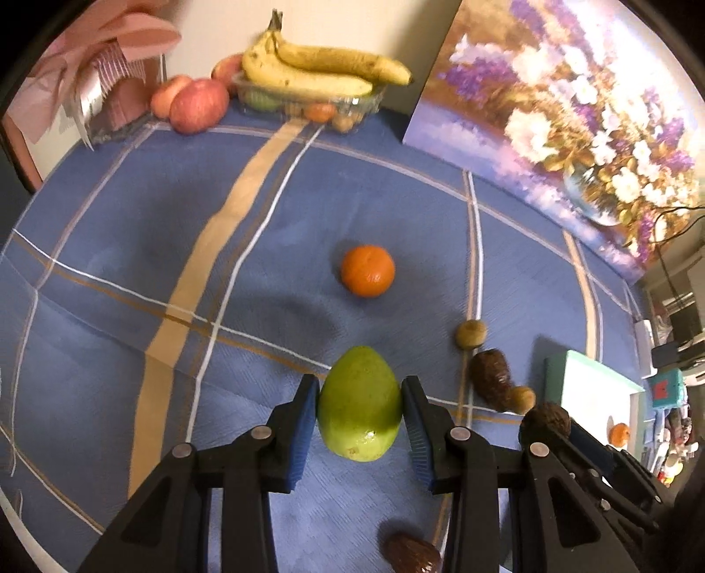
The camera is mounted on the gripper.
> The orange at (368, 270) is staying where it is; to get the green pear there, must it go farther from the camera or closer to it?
Farther
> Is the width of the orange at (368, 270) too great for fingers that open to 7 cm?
No
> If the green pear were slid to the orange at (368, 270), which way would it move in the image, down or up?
Up
